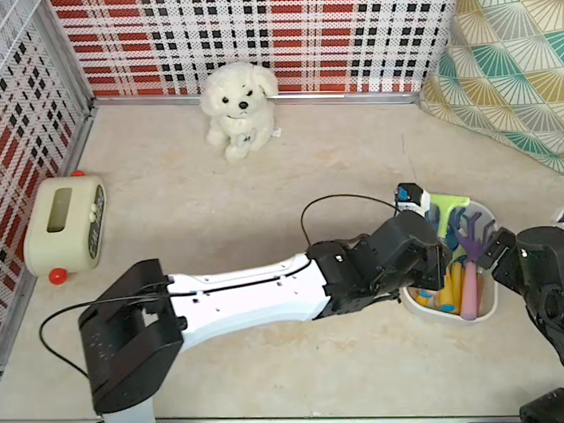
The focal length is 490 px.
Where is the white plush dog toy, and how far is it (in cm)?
(237, 100), 99.5 cm
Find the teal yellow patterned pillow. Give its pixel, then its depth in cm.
(538, 63), 92.4 cm
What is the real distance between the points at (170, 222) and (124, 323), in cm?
54.5
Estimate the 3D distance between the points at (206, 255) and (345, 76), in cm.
57.9
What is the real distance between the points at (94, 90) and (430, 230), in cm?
98.8
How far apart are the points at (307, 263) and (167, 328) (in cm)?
17.8
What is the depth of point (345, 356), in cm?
84.6
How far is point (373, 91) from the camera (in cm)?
128.9
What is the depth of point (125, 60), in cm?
120.5
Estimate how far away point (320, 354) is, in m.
0.85
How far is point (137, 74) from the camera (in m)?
1.25
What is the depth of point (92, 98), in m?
1.28
